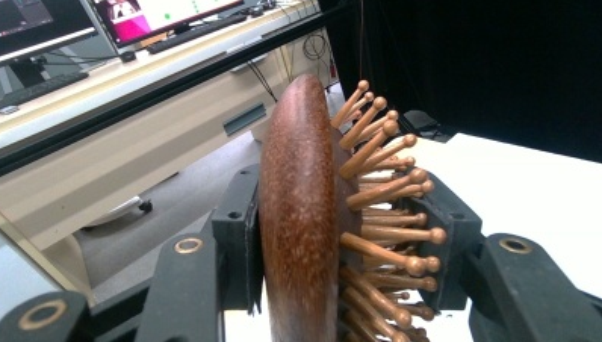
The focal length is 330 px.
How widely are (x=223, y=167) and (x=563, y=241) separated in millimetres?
1781

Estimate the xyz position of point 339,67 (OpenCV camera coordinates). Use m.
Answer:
(0.152, -0.409, 1.294)

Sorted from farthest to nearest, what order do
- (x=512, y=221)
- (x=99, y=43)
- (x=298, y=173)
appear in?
(x=99, y=43)
(x=512, y=221)
(x=298, y=173)

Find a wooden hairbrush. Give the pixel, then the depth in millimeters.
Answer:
[298,217], 67 millimeters

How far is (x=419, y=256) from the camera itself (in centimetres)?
8.8

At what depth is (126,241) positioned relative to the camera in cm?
158.4

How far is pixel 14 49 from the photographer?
1.191 m

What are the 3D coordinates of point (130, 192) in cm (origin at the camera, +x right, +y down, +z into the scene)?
(-64.5, 8.3, 123.5)

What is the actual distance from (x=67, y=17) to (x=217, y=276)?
1.595 m

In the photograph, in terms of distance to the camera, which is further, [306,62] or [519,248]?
[306,62]

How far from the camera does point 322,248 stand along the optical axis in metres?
0.065

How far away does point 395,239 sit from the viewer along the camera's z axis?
8.8 centimetres

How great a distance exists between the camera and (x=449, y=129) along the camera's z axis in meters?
1.452

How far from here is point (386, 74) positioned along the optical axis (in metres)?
1.344

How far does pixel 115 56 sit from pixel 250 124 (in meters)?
0.699

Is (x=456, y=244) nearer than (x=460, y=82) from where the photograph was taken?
Yes

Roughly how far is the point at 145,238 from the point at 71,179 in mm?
555

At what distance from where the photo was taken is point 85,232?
1747mm
